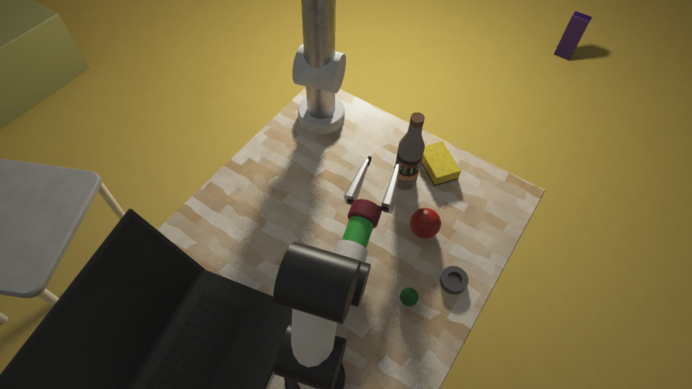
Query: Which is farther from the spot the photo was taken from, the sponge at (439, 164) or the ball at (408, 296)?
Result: the sponge
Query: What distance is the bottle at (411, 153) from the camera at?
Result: 105 cm
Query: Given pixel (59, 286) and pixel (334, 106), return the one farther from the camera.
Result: pixel (59, 286)
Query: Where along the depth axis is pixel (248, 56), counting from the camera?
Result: 255 cm
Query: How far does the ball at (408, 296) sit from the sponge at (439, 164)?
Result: 37 cm
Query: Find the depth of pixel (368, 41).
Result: 264 cm
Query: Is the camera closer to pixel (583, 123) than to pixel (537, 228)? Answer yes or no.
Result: no
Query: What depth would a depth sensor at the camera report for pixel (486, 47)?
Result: 262 cm
